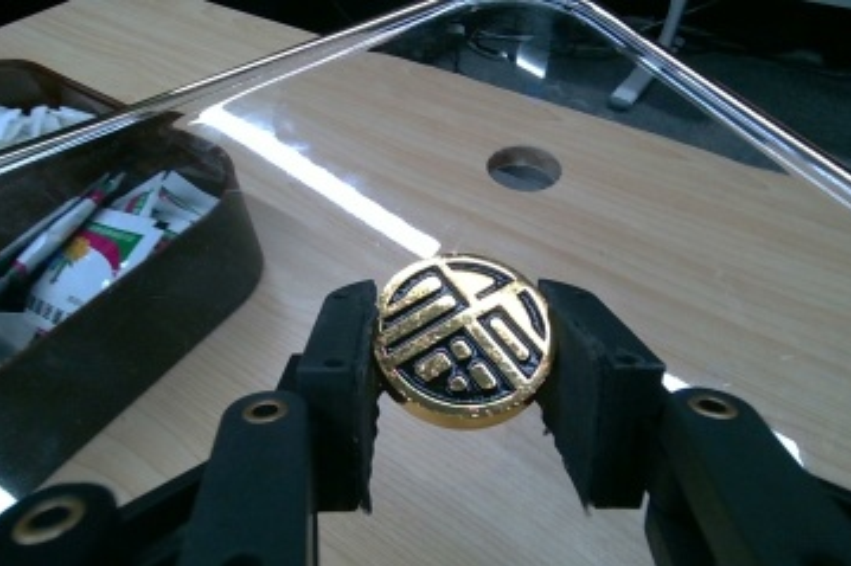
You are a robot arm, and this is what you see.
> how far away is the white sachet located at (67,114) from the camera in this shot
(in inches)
12.5 in
